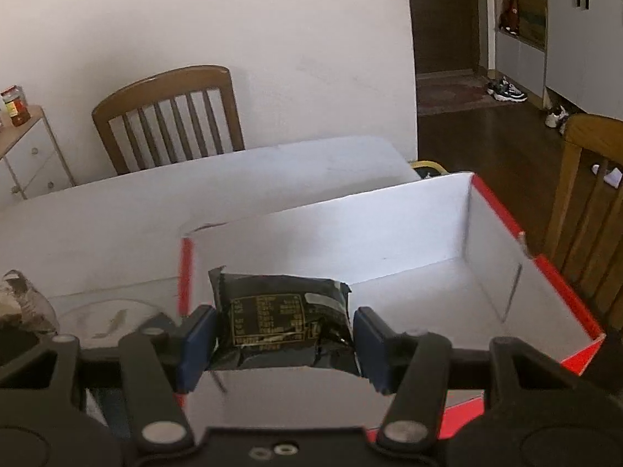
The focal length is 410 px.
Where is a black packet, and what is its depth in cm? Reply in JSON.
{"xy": [282, 321], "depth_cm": 14.5}
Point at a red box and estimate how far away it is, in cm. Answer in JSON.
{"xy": [488, 228], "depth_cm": 34.3}
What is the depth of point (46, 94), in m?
1.206
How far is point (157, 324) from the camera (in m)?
0.428
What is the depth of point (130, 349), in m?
0.086
